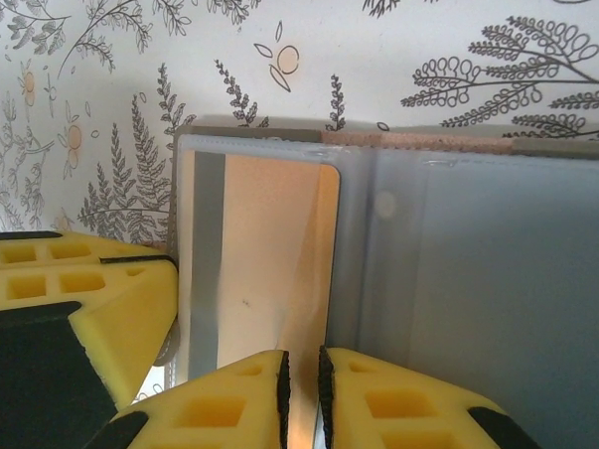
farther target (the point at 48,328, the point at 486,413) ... point at 48,328
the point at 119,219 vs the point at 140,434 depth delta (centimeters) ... 9.9
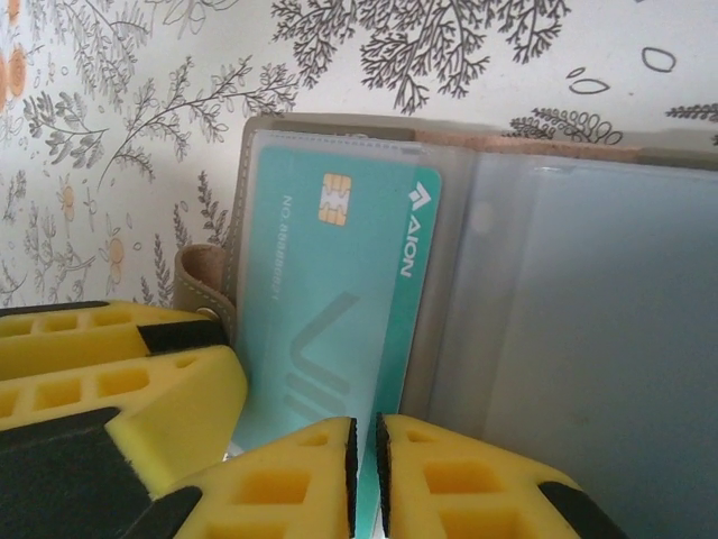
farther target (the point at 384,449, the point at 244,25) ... point at 244,25
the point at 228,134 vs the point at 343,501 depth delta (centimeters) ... 7.2
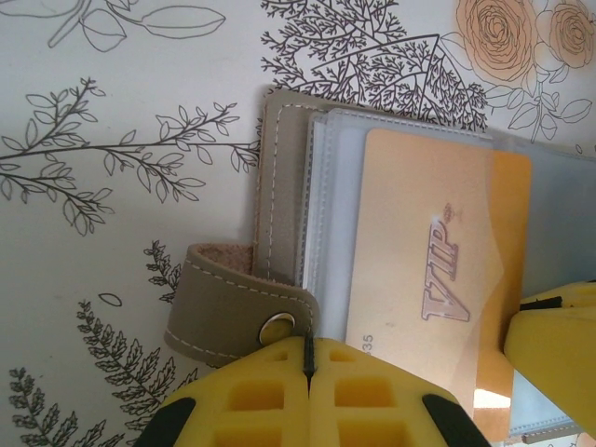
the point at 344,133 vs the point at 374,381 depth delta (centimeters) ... 2.5
